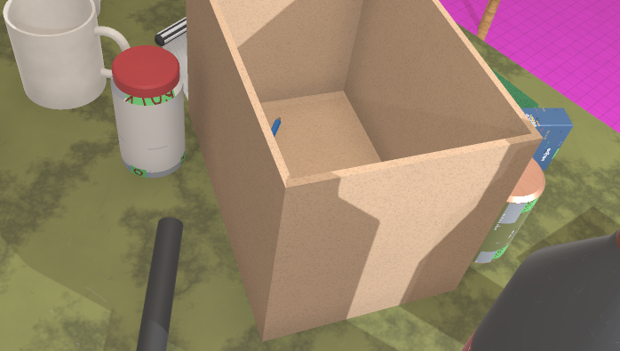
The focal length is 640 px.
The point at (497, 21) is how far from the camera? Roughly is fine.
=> 243 centimeters
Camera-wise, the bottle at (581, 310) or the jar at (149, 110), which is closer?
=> the bottle
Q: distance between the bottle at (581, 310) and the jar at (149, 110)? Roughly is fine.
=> 42 centimeters
